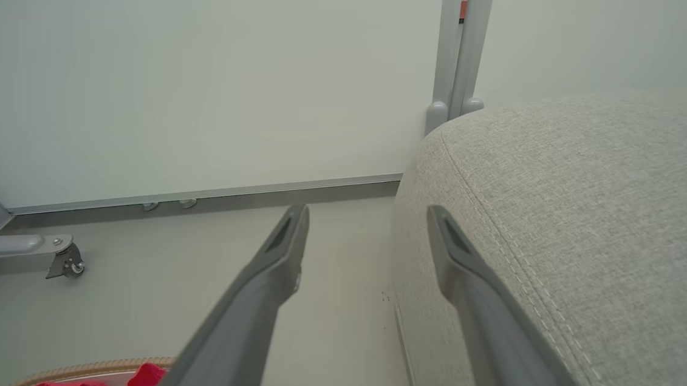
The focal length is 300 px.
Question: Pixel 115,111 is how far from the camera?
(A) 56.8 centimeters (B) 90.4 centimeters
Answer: (A) 56.8 centimeters

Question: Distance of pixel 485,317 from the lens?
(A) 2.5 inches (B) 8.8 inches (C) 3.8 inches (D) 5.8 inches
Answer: (A) 2.5 inches

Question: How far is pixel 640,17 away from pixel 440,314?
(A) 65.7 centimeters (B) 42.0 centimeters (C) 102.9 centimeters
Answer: (A) 65.7 centimeters

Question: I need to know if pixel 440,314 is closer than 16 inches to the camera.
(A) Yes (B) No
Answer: (A) Yes

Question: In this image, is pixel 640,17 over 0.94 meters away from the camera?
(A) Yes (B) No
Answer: (B) No

